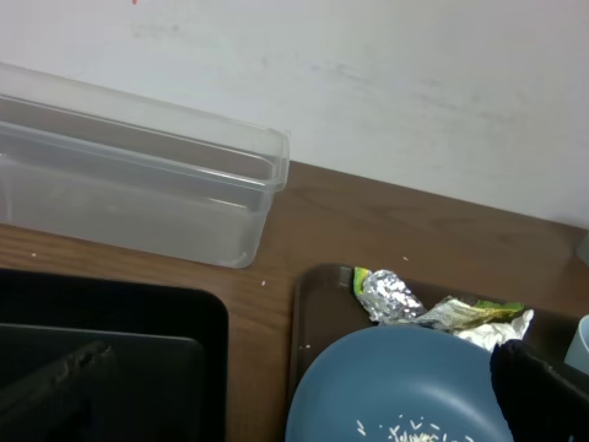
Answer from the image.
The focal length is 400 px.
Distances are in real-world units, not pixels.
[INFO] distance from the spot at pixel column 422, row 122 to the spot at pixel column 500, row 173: 164 millimeters
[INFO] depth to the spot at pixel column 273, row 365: 293 millimeters
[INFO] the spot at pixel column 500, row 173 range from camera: 636 millimeters
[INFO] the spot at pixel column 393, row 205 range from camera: 571 millimeters
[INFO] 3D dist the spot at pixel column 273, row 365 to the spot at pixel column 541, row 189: 582 millimeters
